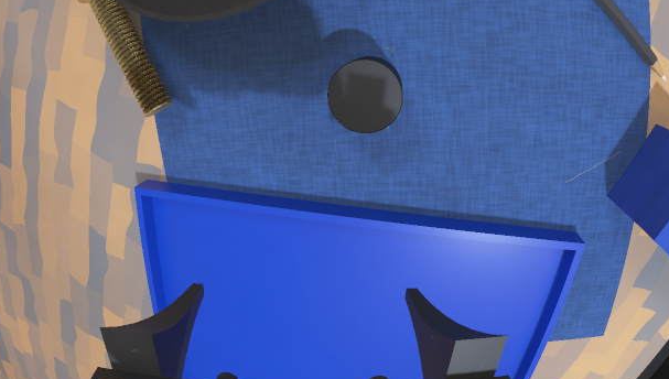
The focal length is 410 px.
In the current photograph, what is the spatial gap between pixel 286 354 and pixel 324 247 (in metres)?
0.100

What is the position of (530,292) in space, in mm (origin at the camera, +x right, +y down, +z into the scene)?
(128, 67, 243)

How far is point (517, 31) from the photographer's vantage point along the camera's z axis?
0.195 meters

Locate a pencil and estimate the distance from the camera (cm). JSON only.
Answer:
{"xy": [616, 17], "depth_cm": 17.4}

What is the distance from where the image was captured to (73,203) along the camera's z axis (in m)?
0.283

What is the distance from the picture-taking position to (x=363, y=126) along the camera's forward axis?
19.2cm

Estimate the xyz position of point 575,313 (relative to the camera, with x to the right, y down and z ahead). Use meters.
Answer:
(0.169, 0.086, 0.247)

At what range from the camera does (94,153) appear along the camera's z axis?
26.3 cm

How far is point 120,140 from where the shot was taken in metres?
0.255

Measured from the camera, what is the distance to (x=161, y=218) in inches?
10.53

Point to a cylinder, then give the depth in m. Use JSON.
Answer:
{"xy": [366, 95], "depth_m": 0.187}

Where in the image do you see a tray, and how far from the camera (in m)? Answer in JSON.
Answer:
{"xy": [345, 287], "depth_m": 0.262}

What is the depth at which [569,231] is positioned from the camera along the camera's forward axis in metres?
0.227

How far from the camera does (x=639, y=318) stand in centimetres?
24.1

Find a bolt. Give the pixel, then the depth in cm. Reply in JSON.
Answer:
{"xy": [122, 42], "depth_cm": 20.6}

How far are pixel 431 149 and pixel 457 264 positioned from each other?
74 mm
